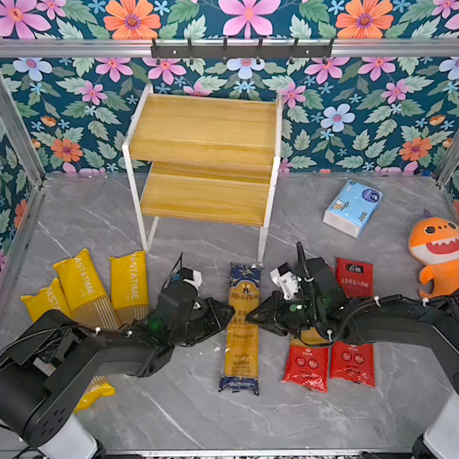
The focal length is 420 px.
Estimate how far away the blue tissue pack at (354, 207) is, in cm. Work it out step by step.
Edge pixels: (334, 197), (373, 217)
Actual size ≈ 10.8 cm
Apparent size = √((373 − 334)² + (217 − 197)²) = 44 px
Depth = focal length × actual size ÷ apparent size = 420 × 10.8 ÷ 44 = 103.1 cm
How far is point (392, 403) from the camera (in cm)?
84.2
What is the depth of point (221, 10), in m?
0.897
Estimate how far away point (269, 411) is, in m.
0.834
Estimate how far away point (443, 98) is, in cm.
107.1
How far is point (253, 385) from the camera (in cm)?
82.9
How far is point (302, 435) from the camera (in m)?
0.810
